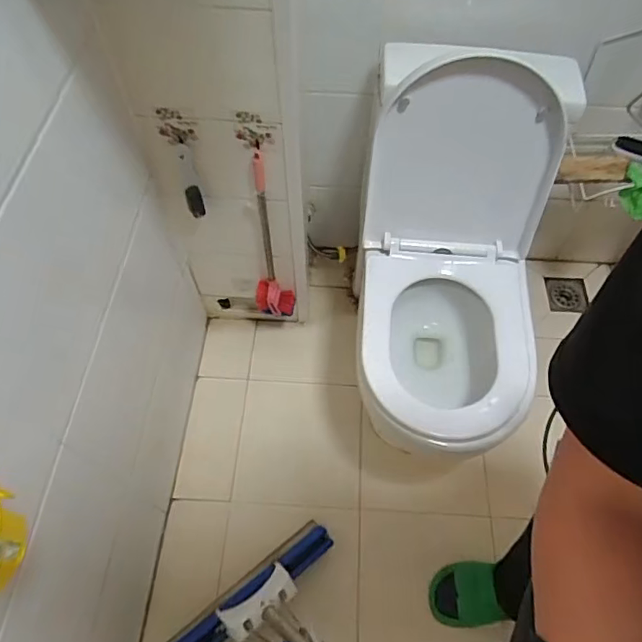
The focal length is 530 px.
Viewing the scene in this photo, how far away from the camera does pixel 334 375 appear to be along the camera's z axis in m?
1.458

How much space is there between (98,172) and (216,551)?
35.03 inches

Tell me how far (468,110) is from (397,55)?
0.648ft

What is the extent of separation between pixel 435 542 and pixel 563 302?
0.790 metres

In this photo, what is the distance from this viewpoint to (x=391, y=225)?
109.9 cm

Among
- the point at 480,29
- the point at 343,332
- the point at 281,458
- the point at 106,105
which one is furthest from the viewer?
the point at 343,332

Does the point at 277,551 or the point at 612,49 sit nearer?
the point at 612,49

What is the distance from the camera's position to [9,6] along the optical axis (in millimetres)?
565

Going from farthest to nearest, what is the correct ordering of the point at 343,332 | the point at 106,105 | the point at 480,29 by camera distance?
the point at 343,332 > the point at 480,29 > the point at 106,105

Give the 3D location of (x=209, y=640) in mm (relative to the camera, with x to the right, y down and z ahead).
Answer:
(-208, 591, 1051)

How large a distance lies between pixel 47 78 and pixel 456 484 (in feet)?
3.786

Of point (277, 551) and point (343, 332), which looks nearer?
point (277, 551)

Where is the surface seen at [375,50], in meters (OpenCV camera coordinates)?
(0.110, -0.550, 1.015)

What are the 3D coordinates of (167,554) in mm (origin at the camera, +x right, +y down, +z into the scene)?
(-345, 517, 1246)

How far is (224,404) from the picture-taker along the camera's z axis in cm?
139.7

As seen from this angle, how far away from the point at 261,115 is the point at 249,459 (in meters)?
0.831

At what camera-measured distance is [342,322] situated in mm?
1545

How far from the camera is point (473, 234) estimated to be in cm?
110.6

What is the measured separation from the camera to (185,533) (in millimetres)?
1270

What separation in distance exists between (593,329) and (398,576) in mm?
1060

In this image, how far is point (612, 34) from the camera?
37.36 inches

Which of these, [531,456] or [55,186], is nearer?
[55,186]

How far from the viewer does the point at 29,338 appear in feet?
3.213
